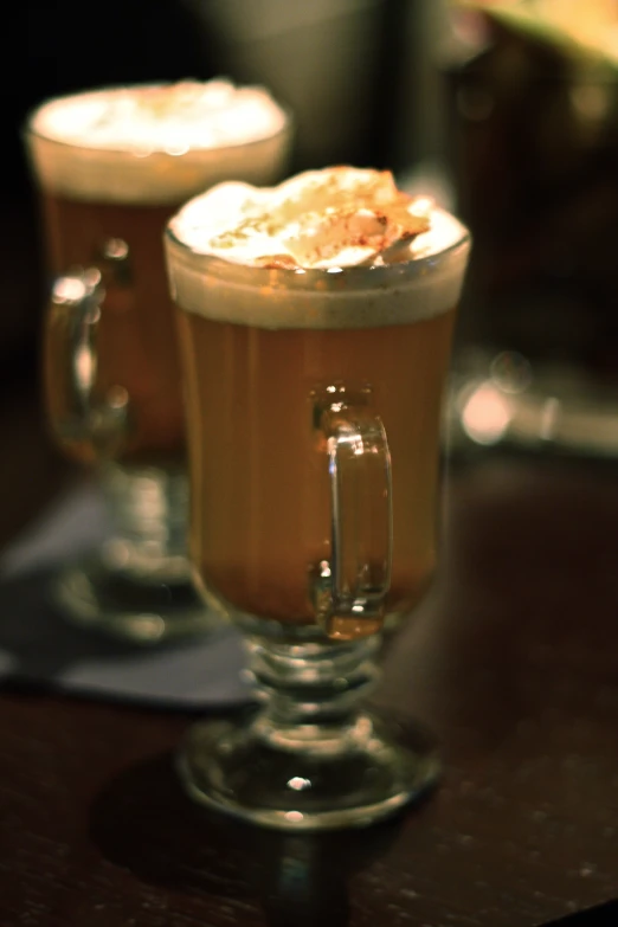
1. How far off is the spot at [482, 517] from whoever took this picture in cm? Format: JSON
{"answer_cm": 76.9}
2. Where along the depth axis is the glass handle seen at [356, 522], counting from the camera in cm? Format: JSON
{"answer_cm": 55.4}
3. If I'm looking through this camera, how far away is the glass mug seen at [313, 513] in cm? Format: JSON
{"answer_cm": 58.6}
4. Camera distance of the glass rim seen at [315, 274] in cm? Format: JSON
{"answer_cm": 55.8}
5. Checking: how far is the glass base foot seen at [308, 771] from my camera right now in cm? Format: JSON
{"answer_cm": 61.8}
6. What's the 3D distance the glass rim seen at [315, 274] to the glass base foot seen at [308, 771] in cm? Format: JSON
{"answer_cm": 14.4}
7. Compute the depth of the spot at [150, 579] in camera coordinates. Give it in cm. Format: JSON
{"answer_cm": 74.4}
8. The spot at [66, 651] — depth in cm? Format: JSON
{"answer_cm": 67.8}
